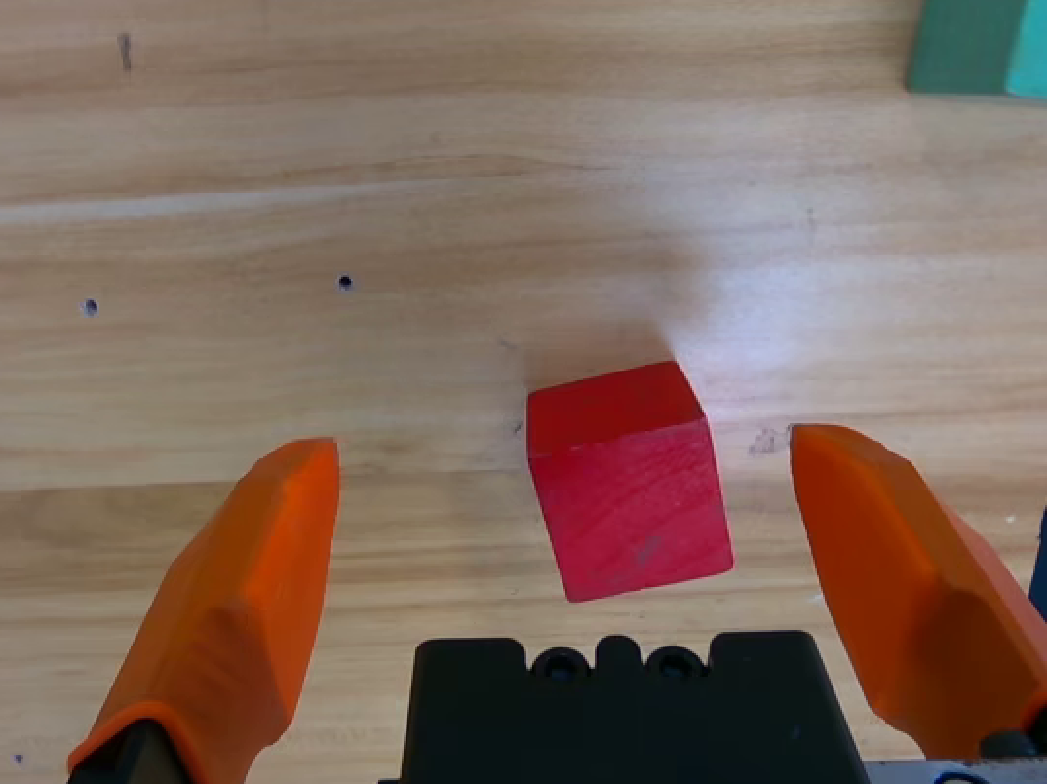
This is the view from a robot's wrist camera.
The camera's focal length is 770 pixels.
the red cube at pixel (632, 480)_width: 1.5 inches
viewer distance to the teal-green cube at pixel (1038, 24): 5.2 inches
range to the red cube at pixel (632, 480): 6.6 inches
